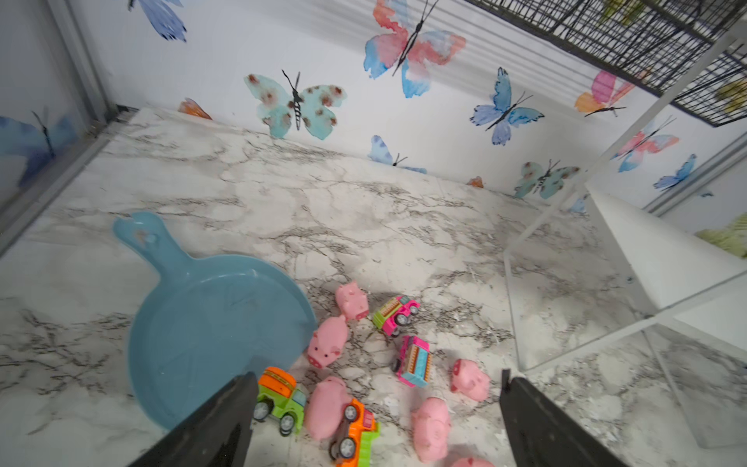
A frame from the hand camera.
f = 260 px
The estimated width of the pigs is 3.2 cm.
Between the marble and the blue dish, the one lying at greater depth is the marble.
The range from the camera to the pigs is 24.9 cm.
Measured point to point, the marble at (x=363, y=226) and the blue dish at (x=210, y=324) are 22.1 cm apart.
